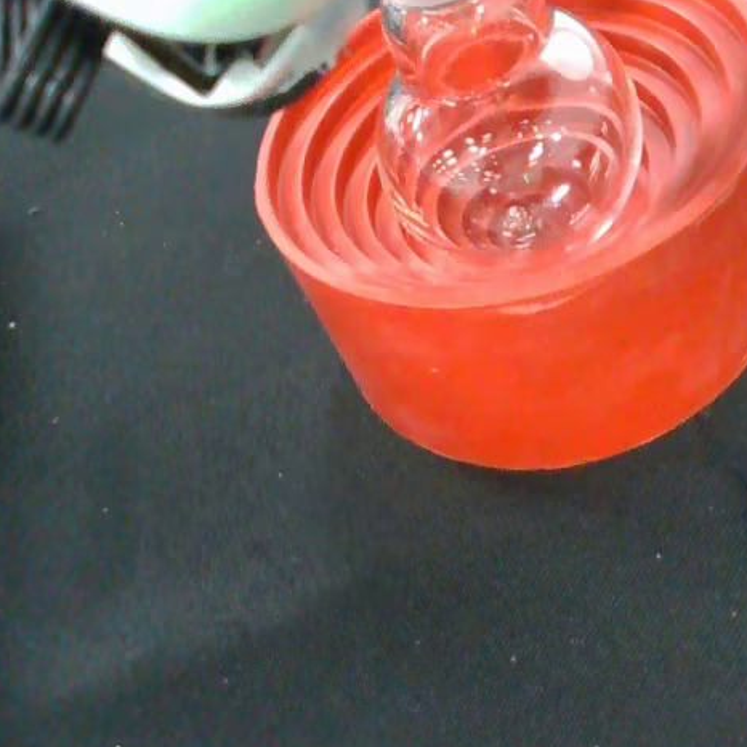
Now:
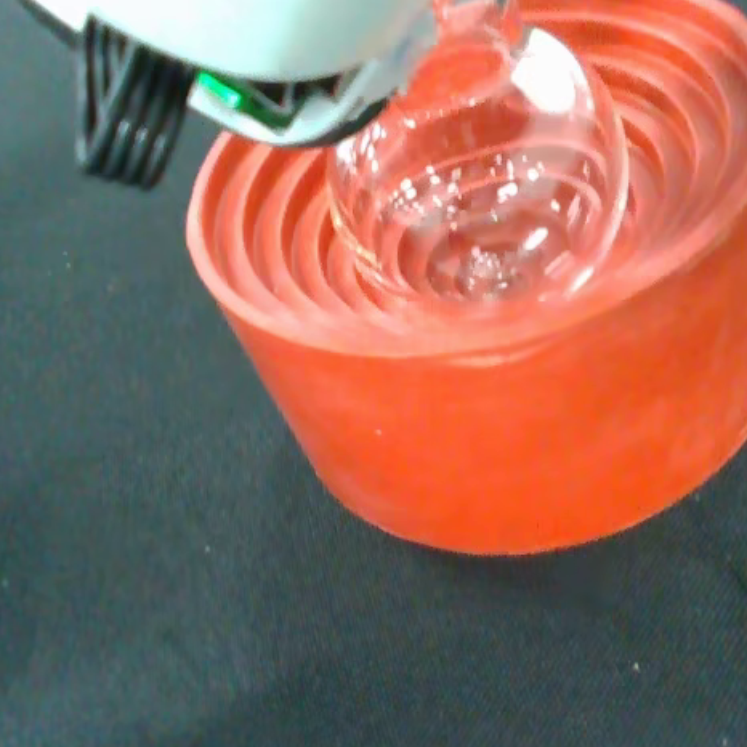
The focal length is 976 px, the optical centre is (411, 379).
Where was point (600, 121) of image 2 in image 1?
[615, 86]
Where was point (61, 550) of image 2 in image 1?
[150, 480]
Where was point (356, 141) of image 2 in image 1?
[402, 116]
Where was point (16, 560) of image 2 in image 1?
[111, 490]
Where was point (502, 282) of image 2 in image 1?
[530, 232]
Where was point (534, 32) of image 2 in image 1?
[556, 14]
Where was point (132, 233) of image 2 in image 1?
[177, 191]
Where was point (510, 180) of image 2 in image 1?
[536, 142]
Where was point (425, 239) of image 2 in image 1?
[461, 197]
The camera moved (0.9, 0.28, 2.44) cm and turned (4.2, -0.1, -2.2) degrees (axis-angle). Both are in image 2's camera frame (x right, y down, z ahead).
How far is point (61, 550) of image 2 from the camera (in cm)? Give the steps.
Match in image 1: (150, 480)
Lens distortion: small
Without the rotation = (150, 480) rotated by (-4.2, 0.1, 2.2) degrees = (144, 543)
Parallax in x = 144 - 61 = 83 px
Pixels from centre = 144 - 411 = -267 px
Depth = (focal length * move right - pixels from centre * move ahead) / parallax = (976 * 0.9 - (-267) * 2.44) / 83 = (878.4 - (-651.48)) / 83 = 1529.88 / 83 = 18.4 cm
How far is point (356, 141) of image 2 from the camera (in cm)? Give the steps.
Match in image 1: (402, 116)
Lens distortion: small
Without the rotation = (402, 116) rotated by (-4.2, 0.1, 2.2) degrees = (412, 191)
Parallax in x = 412 - 356 = 56 px
Pixels from centre = 412 - 411 = 1 px
Depth = (focal length * move right - pixels from centre * move ahead) / parallax = (976 * 0.9 - 1 * 2.44) / 56 = (878.4 - 2.44) / 56 = 875.96 / 56 = 15.6 cm
